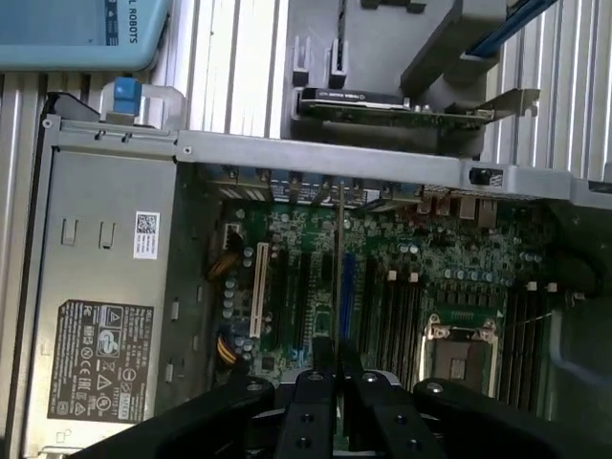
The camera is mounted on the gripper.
Along the optical axis, the spot at (325, 46) is offset behind the spot at (121, 121) by 165 millimeters.
The 3D distance between the spot at (121, 121) and the spot at (467, 350) comes to 349 millimeters.
In the depth comparison of the spot at (610, 175) and the spot at (512, 46), the closer one is the spot at (610, 175).
Seen from the camera, the spot at (494, 290) lies at a depth of 367 millimeters.
Looking through the camera, the spot at (467, 350) is about 362 millimeters away.
